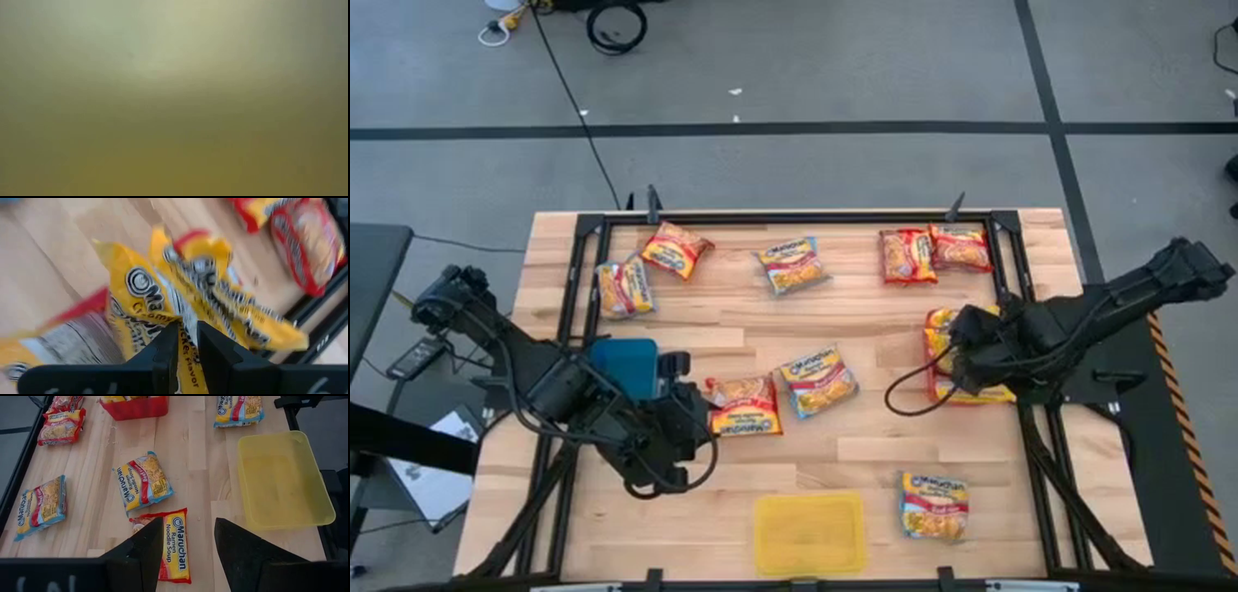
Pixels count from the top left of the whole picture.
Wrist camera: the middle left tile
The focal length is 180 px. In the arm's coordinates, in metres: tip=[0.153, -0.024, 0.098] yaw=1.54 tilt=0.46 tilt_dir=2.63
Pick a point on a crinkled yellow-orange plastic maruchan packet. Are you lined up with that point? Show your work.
Crinkled yellow-orange plastic maruchan packet: at (209, 292)
Where the gripper would land: (161, 316)
Offset right in the picture ≈ 0.021 m
Offset up in the picture ≈ 0.023 m
Picture right, in the arm's axes = (cos(yaw), sin(yaw)) = (cos(1.54), sin(1.54)) = (0.031, 1.000)
Picture up, in the arm's axes = (-sin(yaw), cos(yaw)) = (-1.000, 0.031)
Move = offset right × picture right + offset up × picture up = 0.021 × (0.031, 1.000) + 0.023 × (-1.000, 0.031) = (-0.022, 0.022) m
Goal = tip + move = (0.153, -0.024) + (-0.022, 0.022) = (0.131, -0.002) m
Distance to move = √((-0.022)² + 0.022²) = 0.031 m
Lined up (within 0.02 m)? 0.031 ≥ 0.02, so no
